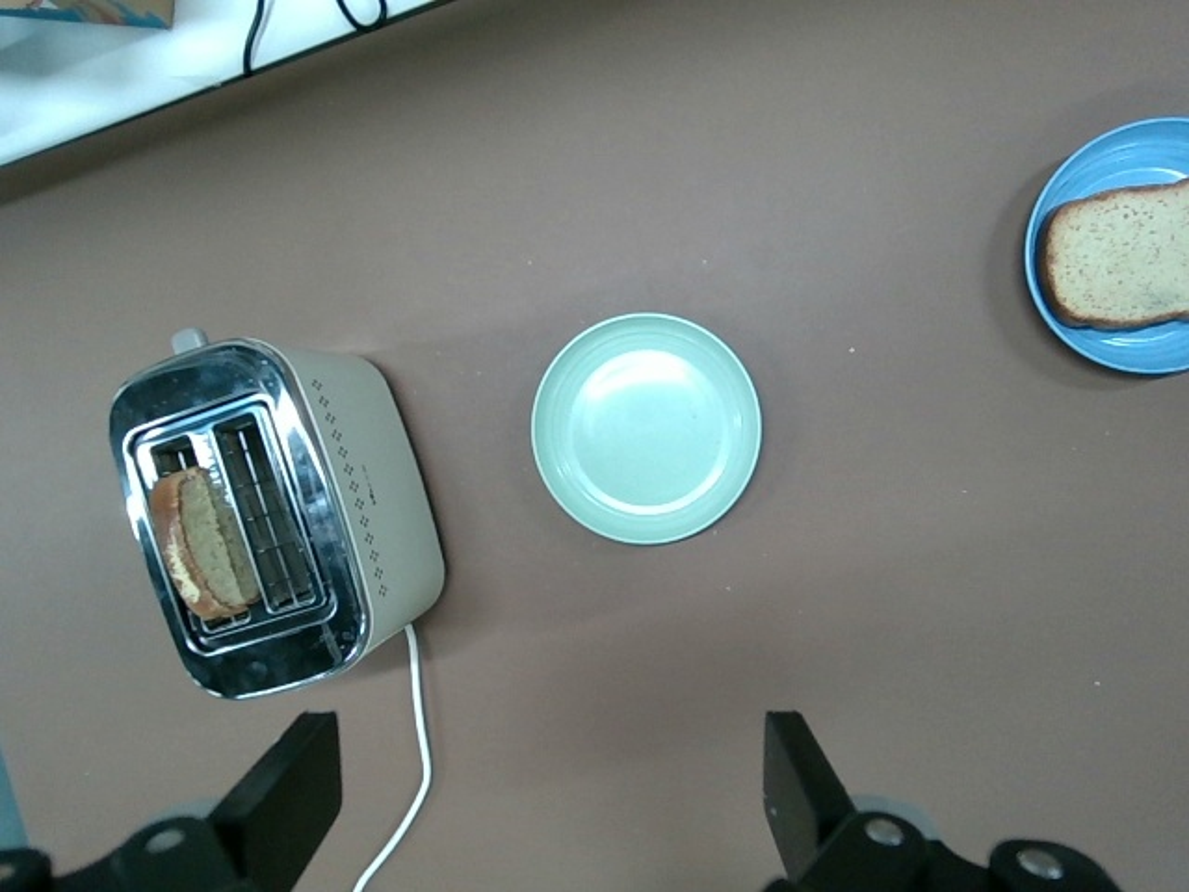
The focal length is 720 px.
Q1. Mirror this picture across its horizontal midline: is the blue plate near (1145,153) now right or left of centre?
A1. right

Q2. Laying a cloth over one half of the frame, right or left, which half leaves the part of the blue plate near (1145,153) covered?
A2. right

